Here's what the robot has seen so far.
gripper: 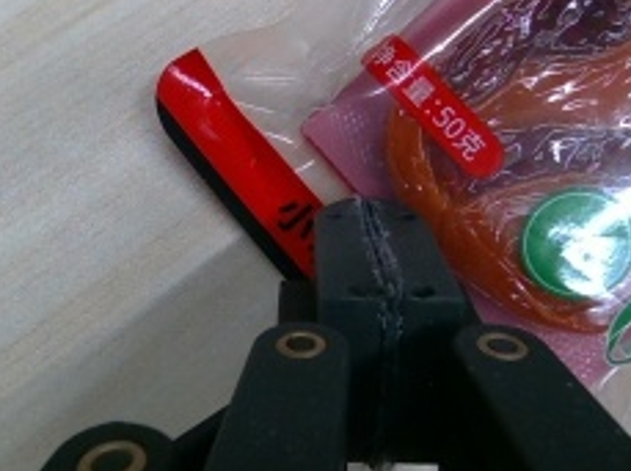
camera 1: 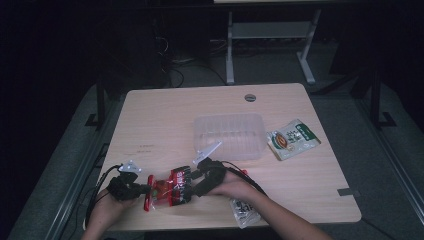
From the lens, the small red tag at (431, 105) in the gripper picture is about 9.2 cm away.
